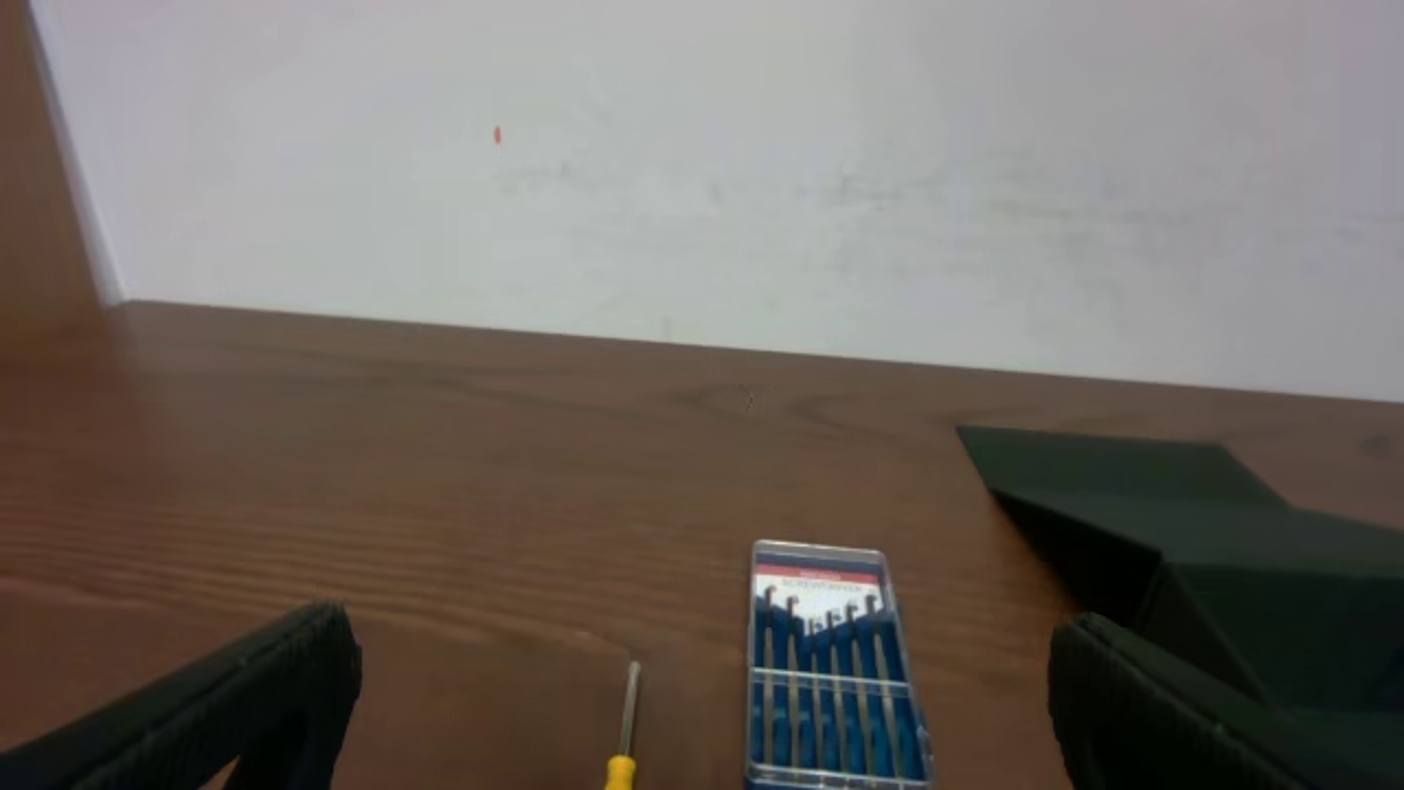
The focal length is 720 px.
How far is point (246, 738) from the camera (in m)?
0.074
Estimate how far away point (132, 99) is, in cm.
57.7
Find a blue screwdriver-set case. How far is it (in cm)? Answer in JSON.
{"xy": [836, 725], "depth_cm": 28.0}
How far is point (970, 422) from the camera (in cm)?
53.3
